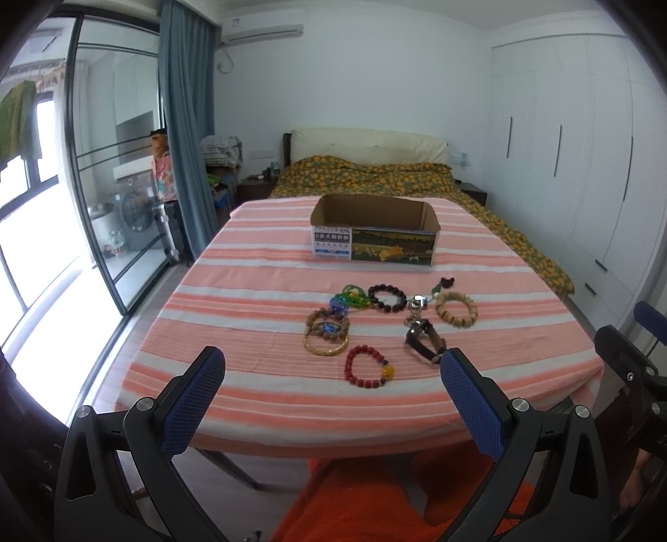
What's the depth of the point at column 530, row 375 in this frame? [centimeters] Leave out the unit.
29.4
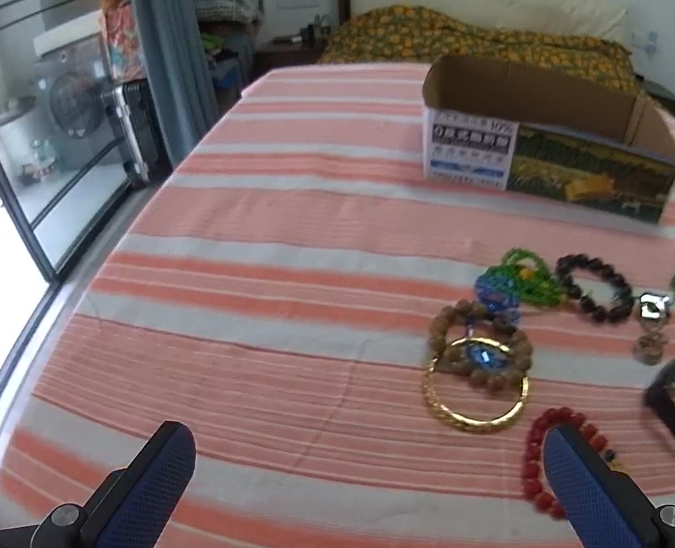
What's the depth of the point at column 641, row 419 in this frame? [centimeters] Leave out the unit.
20.9
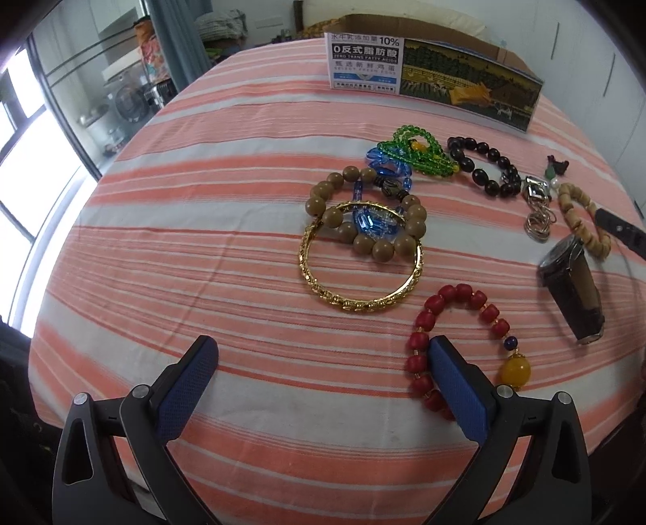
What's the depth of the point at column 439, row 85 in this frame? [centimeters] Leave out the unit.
21.3
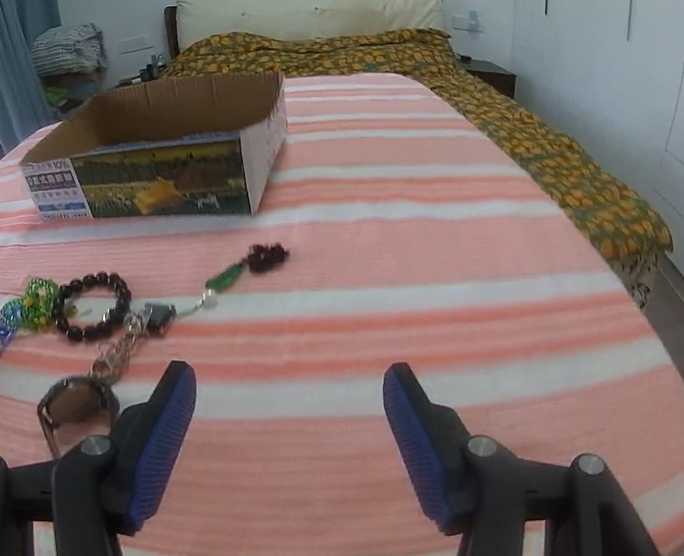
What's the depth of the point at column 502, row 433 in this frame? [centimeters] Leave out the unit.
20.3
